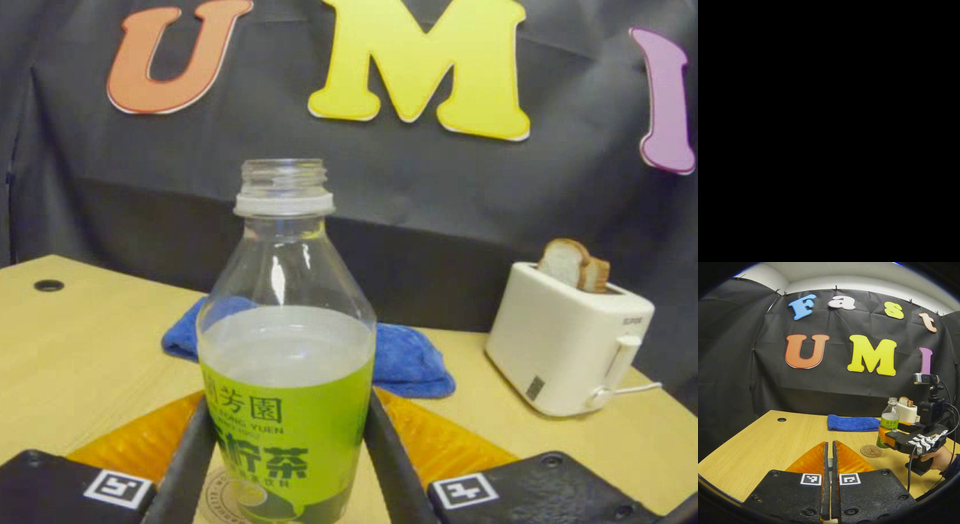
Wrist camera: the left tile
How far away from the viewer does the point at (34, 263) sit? about 562 millimetres
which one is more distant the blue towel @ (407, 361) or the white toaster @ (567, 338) the blue towel
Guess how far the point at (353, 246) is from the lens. about 528 millimetres
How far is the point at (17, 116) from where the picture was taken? about 561 millimetres
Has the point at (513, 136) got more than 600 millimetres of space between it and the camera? no
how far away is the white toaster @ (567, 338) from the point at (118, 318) about 558 millimetres
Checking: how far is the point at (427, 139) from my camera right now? about 490 millimetres
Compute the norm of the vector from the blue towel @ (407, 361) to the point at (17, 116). about 1064 millimetres
